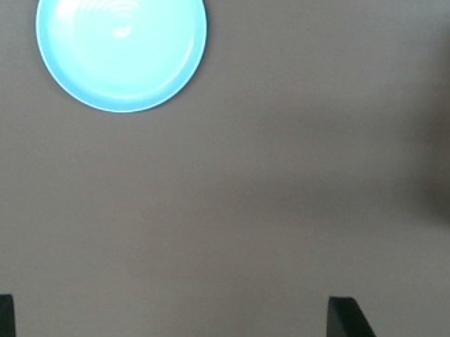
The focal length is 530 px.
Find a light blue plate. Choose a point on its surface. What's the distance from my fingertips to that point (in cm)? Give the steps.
Where the fingertips would meet: pixel (170, 327), depth ≈ 16.4 cm
Light blue plate: pixel (122, 11), depth ≈ 59.0 cm
Ahead = object depth − fingertip depth = 59.0 − 16.4 = 42.6 cm
Right of the fingertips ≈ -8.0 cm
Down from the fingertips ≈ -19.0 cm
Total distance = √(ahead² + right² + down²) = √(42.6² + (-8.0)² + (-19.0)²) = 47.3 cm
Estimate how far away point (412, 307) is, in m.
0.660
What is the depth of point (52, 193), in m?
0.626
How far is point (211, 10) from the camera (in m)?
0.598
